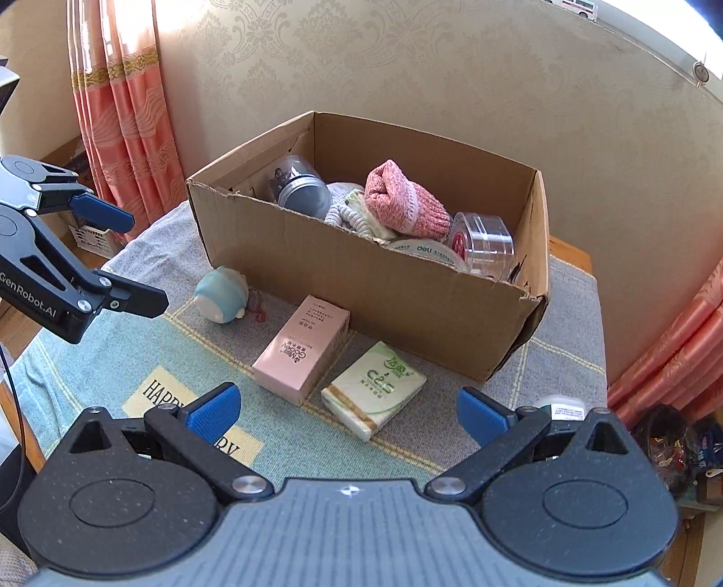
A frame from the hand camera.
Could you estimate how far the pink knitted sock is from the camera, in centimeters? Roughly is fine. about 27 centimeters
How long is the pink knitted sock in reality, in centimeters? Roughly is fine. about 9 centimeters
